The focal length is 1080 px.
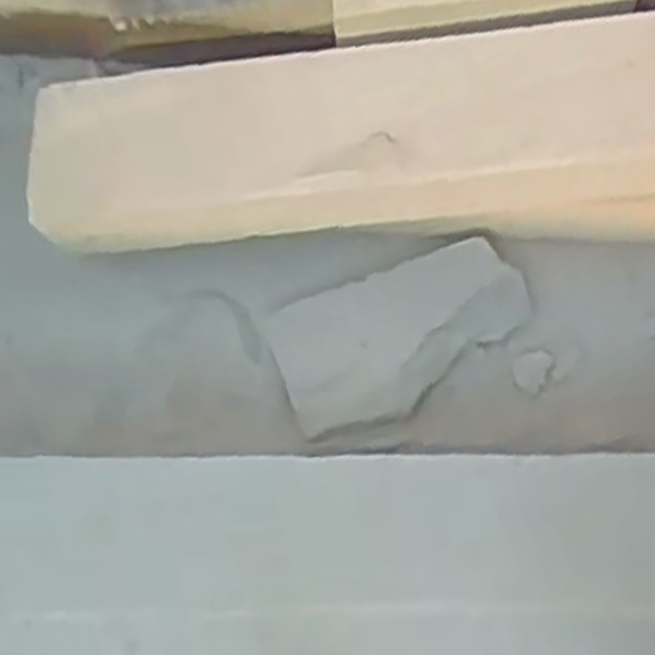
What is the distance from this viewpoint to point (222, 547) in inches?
21.77

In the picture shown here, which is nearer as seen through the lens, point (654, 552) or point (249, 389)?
point (654, 552)

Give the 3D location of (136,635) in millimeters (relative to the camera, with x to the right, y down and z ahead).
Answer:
(-96, 154, 547)

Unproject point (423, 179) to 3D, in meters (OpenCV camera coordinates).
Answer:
(0.057, -0.088, 0.641)

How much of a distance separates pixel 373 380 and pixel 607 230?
18.9 cm

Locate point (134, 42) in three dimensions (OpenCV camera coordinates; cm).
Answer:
(-14.1, -20.9, 79.9)

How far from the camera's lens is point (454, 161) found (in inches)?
24.88

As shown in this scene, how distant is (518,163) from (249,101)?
0.559 feet

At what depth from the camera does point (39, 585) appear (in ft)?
1.833

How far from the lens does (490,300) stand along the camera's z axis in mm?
694

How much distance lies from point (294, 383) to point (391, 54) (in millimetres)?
215

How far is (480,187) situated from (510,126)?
40 mm

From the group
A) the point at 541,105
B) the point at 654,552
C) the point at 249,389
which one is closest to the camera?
the point at 654,552

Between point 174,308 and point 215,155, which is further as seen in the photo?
point 174,308

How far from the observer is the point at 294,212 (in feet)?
2.206

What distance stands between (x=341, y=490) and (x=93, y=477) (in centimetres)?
13.2

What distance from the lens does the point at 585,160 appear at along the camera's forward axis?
2.065ft

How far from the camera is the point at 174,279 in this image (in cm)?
73.4

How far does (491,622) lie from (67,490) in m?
0.231

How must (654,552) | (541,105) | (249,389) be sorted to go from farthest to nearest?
1. (249,389)
2. (541,105)
3. (654,552)

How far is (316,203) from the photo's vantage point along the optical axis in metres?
0.664

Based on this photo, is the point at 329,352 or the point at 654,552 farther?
the point at 329,352

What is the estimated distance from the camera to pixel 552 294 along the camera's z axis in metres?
0.707
